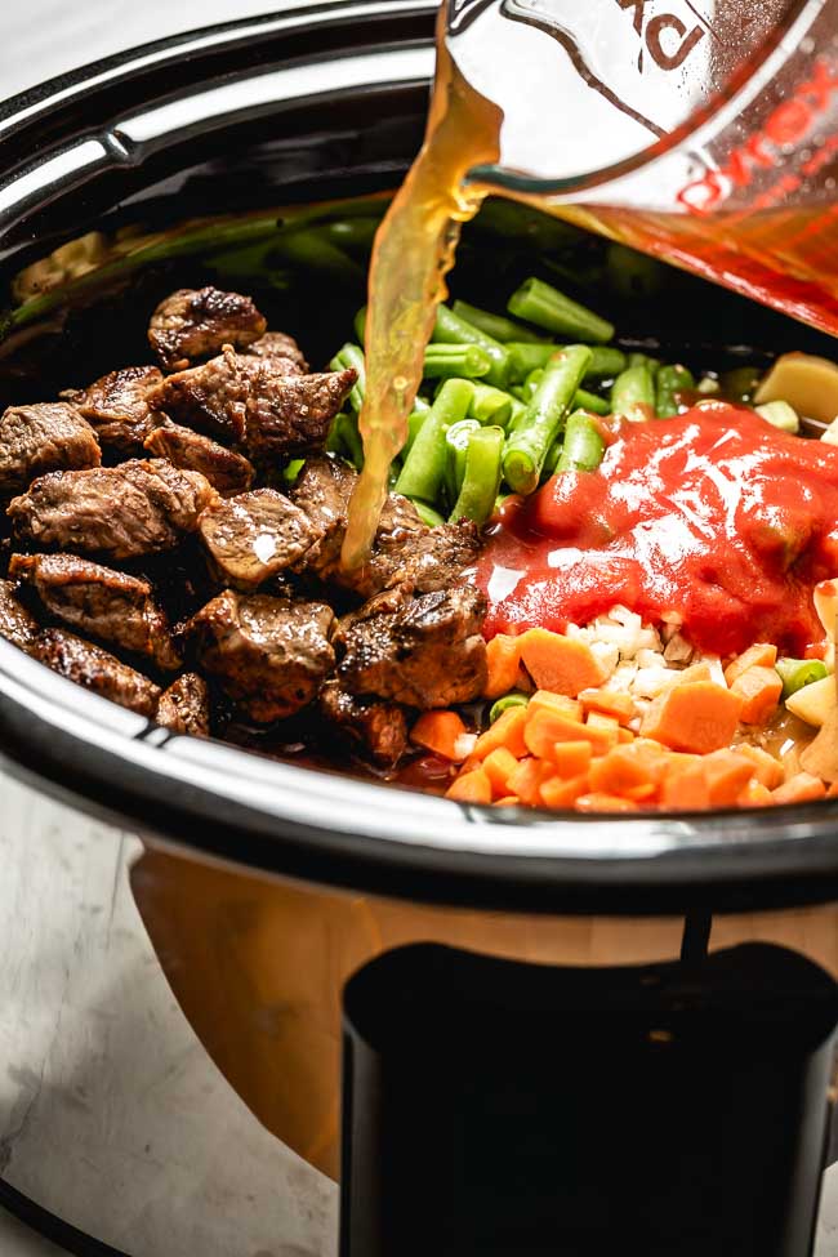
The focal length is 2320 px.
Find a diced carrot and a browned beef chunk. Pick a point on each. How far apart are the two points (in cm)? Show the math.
Diced carrot: pixel (694, 717), depth ≈ 51.7 cm
Browned beef chunk: pixel (114, 509), depth ≈ 52.7 cm
Difference in the image plane ≈ 13.9 cm
Depth difference = 52.7 - 51.7 = 1.0 cm
Straight-line distance = √(difference in the image plane² + depth difference²) = √(13.9² + 1.0²) = 13.9 cm
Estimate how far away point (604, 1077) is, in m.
0.398
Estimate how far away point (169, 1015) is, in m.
0.443
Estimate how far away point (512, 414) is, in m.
0.617
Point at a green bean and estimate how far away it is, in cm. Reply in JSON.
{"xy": [543, 419], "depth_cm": 60.7}
